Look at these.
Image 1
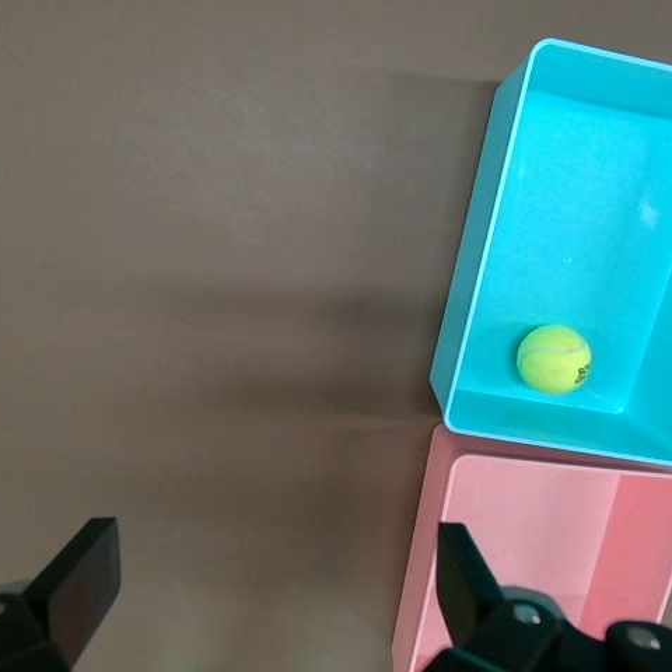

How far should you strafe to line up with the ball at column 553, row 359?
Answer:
23.4 centimetres right
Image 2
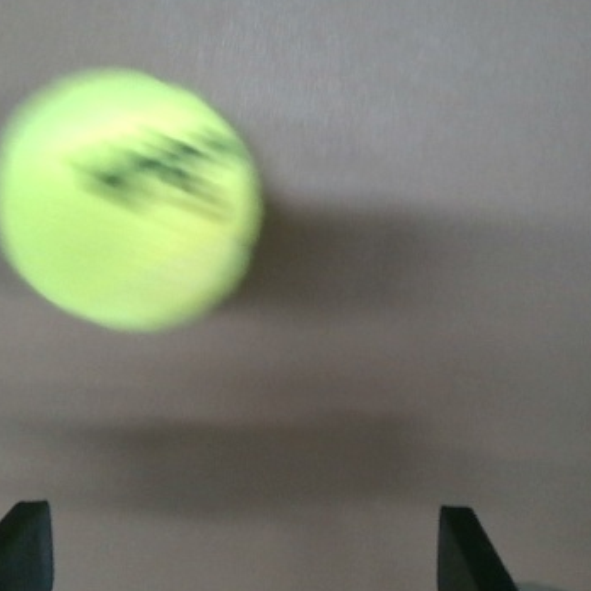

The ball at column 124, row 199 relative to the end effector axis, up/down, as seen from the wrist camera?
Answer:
8.0 centimetres up
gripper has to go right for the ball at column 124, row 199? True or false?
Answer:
false
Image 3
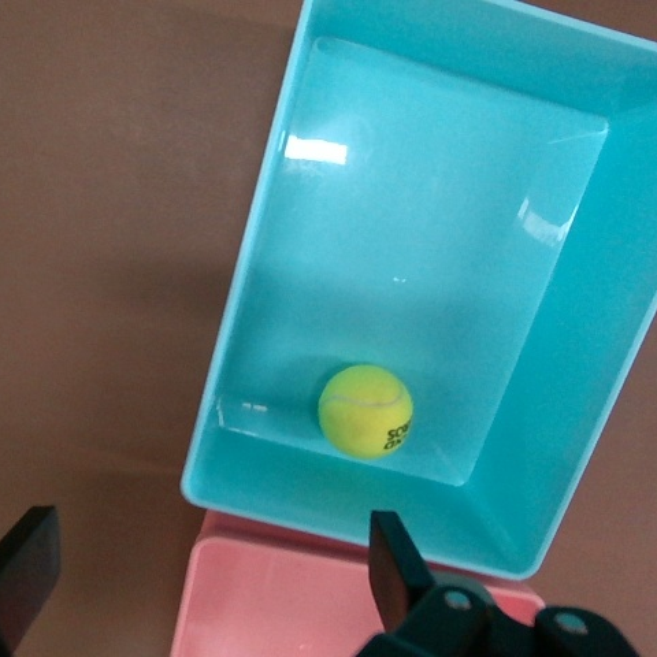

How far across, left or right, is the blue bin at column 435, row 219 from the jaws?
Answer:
14.8 centimetres right
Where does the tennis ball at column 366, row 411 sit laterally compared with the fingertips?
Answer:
8.9 centimetres right
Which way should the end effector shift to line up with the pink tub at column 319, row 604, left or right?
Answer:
right
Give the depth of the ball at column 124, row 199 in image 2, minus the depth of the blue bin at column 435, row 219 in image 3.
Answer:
-22.2 centimetres
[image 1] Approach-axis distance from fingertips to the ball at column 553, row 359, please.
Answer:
approximately 34.0 centimetres
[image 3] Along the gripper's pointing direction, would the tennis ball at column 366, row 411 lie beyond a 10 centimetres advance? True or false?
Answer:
true
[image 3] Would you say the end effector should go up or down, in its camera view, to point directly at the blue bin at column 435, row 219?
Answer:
up
